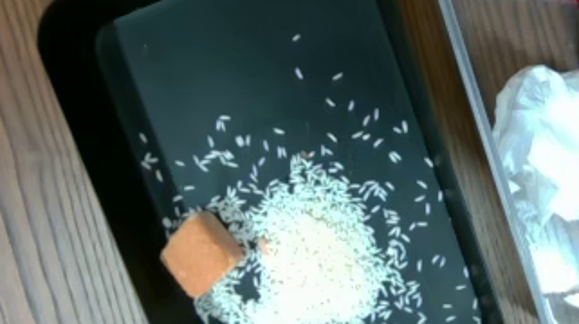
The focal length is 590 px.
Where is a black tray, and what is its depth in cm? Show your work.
Position in the image: (139, 62)
Edges: (119, 249), (433, 123)
Size in pixels = √((433 - 119)² + (249 - 123)²) = 338 px
Actual size ≈ 19.0 cm
Depth = focal length · actual size / size in pixels = 590 · 19.0 / 338 = 33.2 cm
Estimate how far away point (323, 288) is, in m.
0.351
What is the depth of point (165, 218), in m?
0.354
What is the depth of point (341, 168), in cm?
34.0
